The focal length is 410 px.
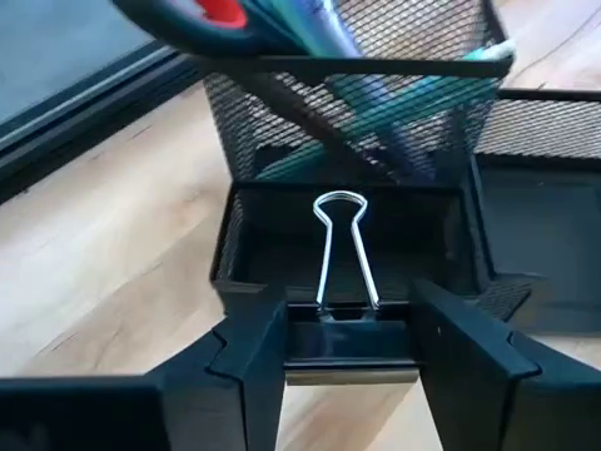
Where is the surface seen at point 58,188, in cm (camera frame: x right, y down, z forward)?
(-13.9, -2.1, 23.8)

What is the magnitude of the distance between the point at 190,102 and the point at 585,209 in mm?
247

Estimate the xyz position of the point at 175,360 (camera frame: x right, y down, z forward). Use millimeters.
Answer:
(-20, 22, 67)

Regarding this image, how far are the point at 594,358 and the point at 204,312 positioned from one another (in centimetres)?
17.3

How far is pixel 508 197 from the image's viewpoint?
0.22 metres

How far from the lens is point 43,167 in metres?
0.24

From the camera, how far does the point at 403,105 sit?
14.5 centimetres

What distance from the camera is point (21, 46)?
6.155ft

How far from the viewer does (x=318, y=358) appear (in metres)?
0.09

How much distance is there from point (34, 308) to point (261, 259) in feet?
0.36

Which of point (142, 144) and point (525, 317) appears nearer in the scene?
point (525, 317)

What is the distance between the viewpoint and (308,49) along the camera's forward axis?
138 mm

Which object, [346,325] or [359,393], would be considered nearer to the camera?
[346,325]

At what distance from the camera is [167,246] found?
0.21 meters

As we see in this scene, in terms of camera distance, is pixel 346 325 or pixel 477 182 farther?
pixel 477 182

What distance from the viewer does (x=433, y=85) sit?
13.6 centimetres

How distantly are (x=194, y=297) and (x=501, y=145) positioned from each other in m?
0.19
